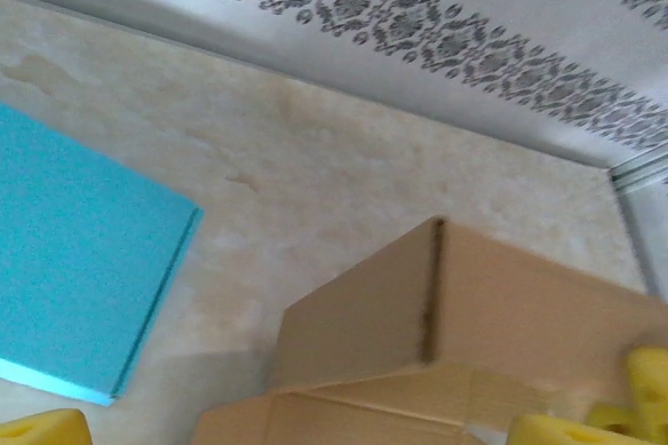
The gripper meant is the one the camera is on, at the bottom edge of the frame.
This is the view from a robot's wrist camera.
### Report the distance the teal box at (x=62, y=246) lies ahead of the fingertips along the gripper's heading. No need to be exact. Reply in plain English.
Projected onto the approach axis, the distance from the fingertips to the teal box at (x=62, y=246) comes to 6in.

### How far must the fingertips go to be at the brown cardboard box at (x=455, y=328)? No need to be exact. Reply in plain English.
The Euclidean distance from the gripper fingertips to the brown cardboard box at (x=455, y=328) is 3in.

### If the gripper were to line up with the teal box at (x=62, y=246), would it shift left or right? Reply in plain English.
Horizontally, the teal box at (x=62, y=246) is offset from the gripper to the left.

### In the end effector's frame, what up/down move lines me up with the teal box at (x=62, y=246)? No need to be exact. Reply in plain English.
In the end effector's frame, the vertical correction needed to align with the teal box at (x=62, y=246) is 1in down.

